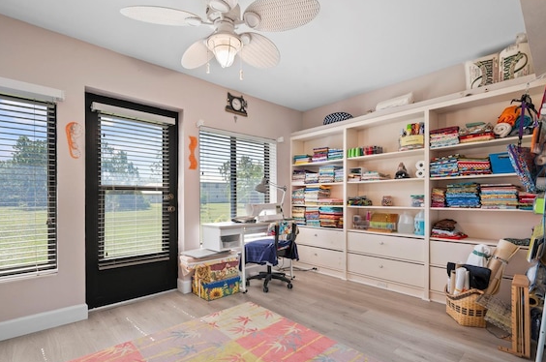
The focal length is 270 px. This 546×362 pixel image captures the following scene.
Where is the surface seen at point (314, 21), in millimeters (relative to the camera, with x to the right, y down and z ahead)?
(344, -1350, 2375)

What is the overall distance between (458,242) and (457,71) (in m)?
1.92

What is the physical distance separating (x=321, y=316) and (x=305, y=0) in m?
2.58

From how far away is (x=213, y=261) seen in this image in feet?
10.3

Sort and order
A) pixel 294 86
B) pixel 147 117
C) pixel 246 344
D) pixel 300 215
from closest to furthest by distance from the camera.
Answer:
pixel 246 344
pixel 147 117
pixel 294 86
pixel 300 215

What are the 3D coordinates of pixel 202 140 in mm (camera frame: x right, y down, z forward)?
(-934, -527, 3584)

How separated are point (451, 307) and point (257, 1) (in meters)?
3.04

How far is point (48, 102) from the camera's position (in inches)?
95.7

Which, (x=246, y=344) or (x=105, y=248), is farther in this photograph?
(x=105, y=248)

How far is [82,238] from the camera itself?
2.53m

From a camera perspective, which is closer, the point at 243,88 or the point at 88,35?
the point at 88,35

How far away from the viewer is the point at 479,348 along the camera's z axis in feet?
6.90

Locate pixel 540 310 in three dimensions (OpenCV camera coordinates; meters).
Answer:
(1.97, 0.96, 2.09)

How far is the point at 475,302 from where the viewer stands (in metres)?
2.45

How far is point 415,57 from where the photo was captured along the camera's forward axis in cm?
304

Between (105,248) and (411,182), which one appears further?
(411,182)

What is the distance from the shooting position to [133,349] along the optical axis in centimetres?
197

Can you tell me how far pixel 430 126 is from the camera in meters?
3.23

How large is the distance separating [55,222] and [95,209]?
364mm

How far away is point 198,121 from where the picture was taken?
135 inches

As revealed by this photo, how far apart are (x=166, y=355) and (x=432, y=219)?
2.99 meters

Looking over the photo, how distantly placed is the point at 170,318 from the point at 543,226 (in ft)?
10.4

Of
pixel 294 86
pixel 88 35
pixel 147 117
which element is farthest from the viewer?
pixel 294 86
